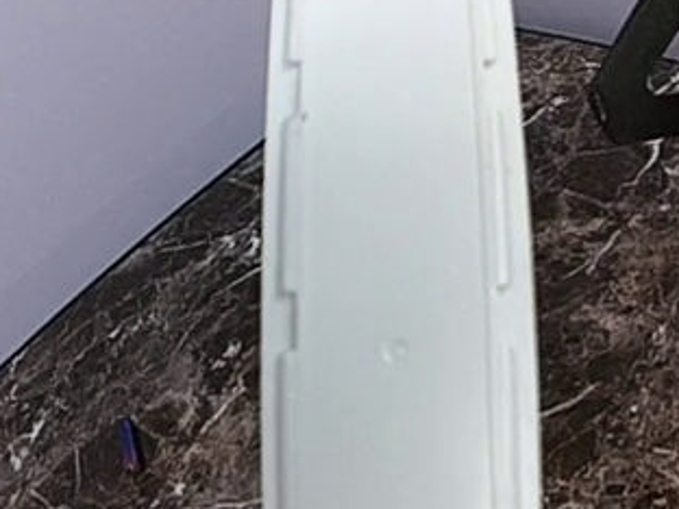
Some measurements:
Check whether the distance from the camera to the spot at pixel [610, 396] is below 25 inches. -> yep
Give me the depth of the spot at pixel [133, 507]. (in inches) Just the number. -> 16.9
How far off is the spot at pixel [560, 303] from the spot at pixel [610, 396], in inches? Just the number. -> 3.1
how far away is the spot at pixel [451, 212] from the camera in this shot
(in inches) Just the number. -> 3.1
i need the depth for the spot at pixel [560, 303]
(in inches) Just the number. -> 17.8
